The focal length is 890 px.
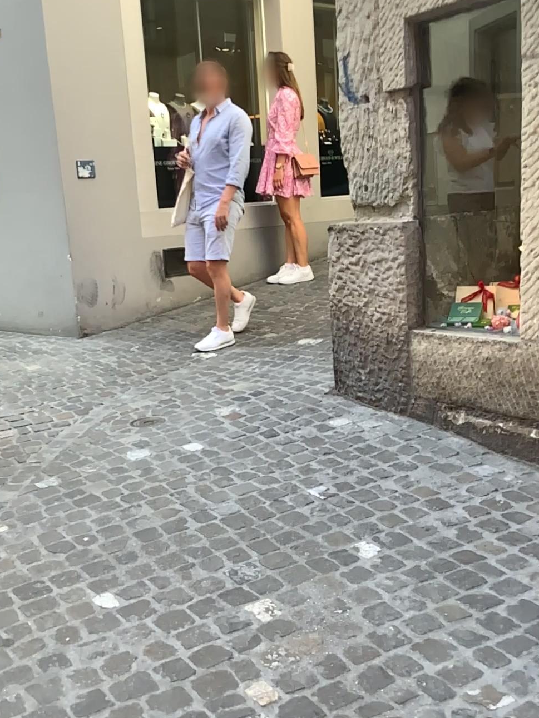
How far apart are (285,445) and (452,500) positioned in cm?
84

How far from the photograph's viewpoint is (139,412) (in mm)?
4371

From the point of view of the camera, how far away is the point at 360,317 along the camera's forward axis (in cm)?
410

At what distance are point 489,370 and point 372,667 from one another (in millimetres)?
1665

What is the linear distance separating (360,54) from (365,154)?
413 mm

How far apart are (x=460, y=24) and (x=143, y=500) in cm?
231

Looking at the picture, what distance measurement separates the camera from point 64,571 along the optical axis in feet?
9.09

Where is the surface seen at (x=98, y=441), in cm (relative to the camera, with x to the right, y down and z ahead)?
(-78, 38, 400)

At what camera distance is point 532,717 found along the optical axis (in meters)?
2.00

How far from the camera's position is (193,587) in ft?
8.66

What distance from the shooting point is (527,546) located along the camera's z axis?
2805 mm

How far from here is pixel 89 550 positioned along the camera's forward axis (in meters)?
2.91

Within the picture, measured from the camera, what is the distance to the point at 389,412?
406cm

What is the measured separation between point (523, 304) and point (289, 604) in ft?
4.98

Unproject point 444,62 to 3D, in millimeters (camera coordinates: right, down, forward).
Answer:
(735, -1247, 3843)

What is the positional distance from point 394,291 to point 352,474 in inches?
37.3

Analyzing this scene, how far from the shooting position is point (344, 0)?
389cm

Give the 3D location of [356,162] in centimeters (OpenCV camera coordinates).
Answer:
(39, -88, 407)
